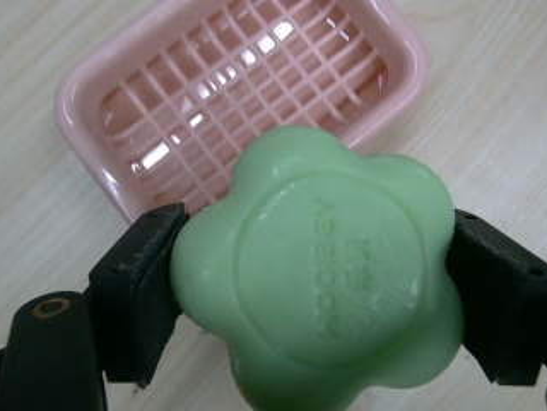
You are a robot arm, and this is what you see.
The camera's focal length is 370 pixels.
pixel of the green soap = column 320, row 274
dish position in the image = column 245, row 95
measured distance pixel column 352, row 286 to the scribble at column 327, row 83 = Not in frame.
